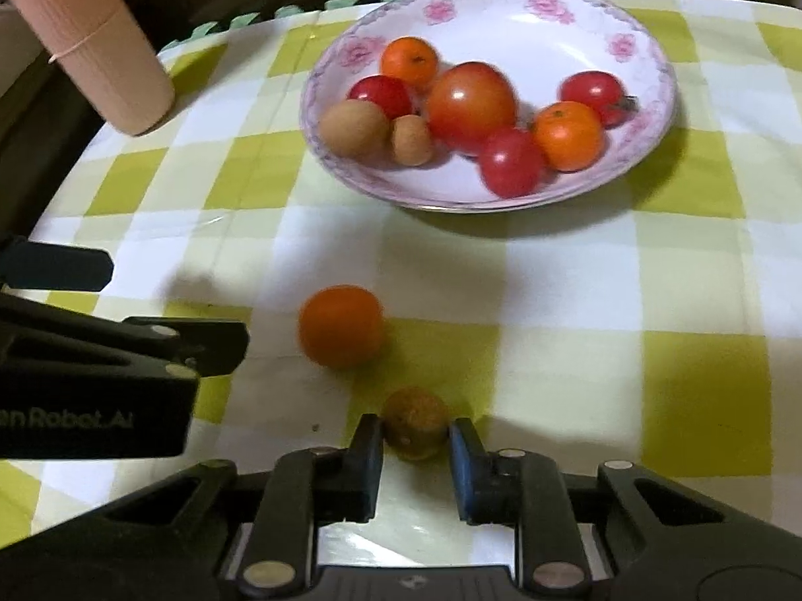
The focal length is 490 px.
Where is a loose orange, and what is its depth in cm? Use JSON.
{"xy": [341, 326], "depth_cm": 18.4}
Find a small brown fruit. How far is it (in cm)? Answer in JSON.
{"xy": [416, 423], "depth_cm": 14.5}
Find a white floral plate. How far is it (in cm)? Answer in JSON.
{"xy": [541, 22], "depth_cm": 24.9}
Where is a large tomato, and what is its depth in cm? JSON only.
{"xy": [472, 108], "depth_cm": 19.4}
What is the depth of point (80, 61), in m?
0.236
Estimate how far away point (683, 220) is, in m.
0.195
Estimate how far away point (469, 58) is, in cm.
25.7
